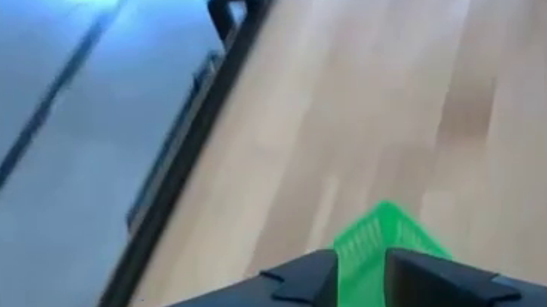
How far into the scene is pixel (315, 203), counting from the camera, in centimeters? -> Looks like 47.8 centimeters.
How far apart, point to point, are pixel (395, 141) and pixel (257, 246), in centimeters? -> Best guess: 17.9 centimeters.
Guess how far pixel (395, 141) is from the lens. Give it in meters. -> Approximately 0.497 meters.
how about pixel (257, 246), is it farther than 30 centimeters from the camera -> yes
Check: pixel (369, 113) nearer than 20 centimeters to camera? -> no
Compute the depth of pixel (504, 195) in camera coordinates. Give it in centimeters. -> 43.3 centimeters or so.
